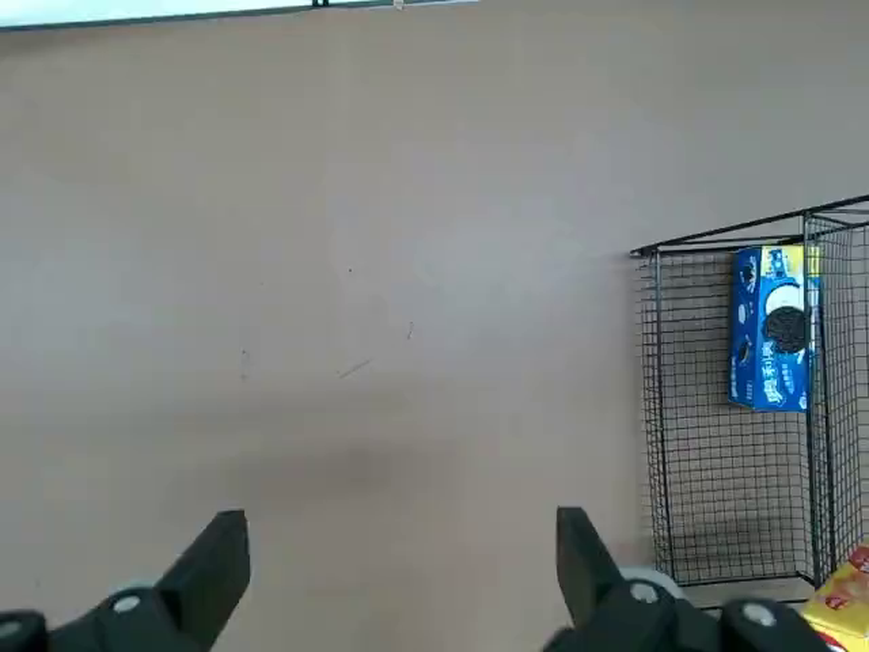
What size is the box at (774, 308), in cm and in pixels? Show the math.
Real span ≈ 17.3 cm
Edge pixels: (769, 411), (778, 247)
Span in pixels = √((778 - 769)² + (411 - 247)²) = 164 px
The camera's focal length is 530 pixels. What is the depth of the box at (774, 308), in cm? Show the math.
Depth = focal length · real span / span in pixels = 530 · 17.3 / 164 = 55.9 cm
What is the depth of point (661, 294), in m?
0.61
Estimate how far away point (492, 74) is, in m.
0.60
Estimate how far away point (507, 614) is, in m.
0.62
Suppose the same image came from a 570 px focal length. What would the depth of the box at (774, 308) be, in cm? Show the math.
Depth = focal length · real span / span in pixels = 570 · 17.3 / 164 = 60.1 cm
